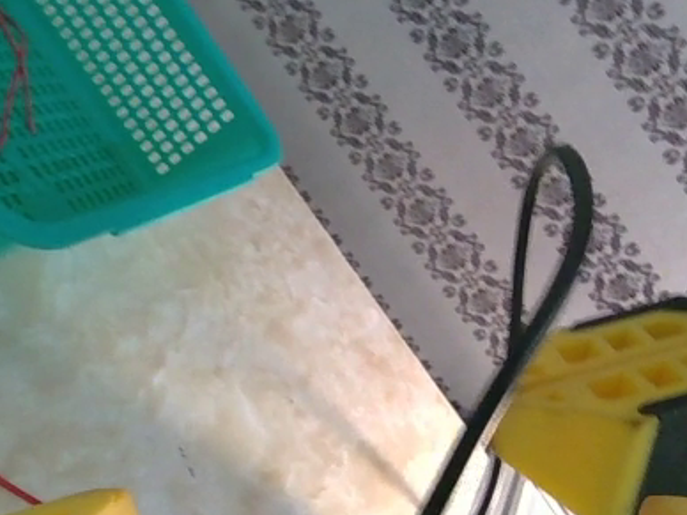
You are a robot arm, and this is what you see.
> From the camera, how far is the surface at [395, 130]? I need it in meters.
0.737 m
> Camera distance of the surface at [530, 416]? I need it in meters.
0.165 m
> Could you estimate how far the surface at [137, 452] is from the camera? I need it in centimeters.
42.7 cm
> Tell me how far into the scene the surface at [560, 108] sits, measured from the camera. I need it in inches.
26.1 in
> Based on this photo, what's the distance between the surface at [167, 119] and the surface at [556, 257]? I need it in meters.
0.405 m
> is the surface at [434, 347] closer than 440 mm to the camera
nope
